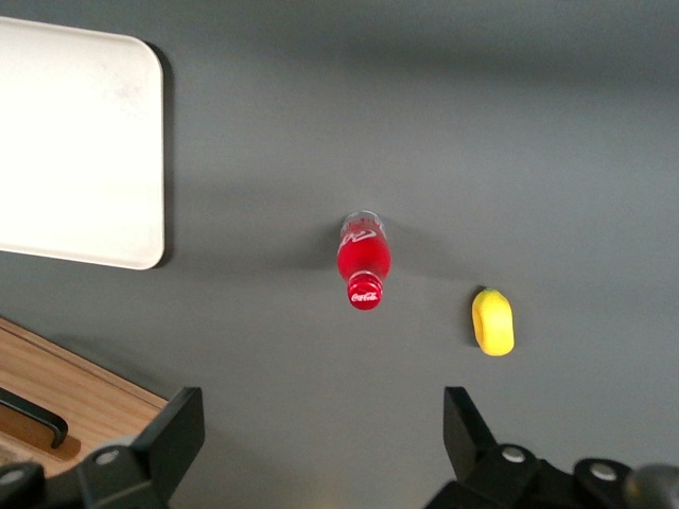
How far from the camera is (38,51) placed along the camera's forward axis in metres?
0.435

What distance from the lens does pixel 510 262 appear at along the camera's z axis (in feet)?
1.636

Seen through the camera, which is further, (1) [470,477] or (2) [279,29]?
(2) [279,29]

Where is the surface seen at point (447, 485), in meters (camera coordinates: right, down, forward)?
(0.020, 0.044, 0.078)

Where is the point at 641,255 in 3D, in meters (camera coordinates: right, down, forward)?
(0.360, 0.000, 0.491)

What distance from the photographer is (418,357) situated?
546 mm

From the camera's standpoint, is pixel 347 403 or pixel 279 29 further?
pixel 347 403

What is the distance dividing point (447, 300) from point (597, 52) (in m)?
0.315

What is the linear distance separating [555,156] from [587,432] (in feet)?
1.312

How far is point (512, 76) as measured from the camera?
0.431m

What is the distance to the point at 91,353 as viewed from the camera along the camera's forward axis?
55.8 centimetres

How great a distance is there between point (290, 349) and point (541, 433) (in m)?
0.380

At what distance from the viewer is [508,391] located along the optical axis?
1.836 ft

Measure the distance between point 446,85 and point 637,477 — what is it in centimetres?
40.6

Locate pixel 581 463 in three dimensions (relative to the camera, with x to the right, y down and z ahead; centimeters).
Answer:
(5.4, 4.8, 9.2)

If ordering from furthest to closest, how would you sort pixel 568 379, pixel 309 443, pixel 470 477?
1. pixel 309 443
2. pixel 568 379
3. pixel 470 477

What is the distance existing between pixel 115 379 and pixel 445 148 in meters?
0.528

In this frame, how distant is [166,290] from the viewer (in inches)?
20.62

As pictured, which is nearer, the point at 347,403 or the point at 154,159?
the point at 154,159

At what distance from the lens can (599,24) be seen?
414mm

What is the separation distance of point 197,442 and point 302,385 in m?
0.448

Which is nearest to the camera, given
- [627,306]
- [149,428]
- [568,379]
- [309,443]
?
[149,428]

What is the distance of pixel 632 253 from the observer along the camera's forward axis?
19.33 inches
